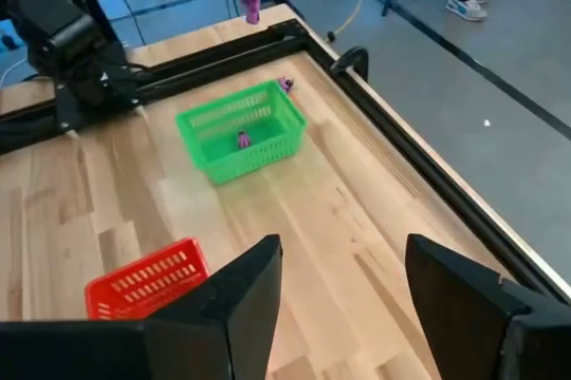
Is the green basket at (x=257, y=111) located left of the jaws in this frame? yes
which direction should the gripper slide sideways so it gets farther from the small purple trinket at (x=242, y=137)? right
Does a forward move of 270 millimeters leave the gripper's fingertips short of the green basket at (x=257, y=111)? yes
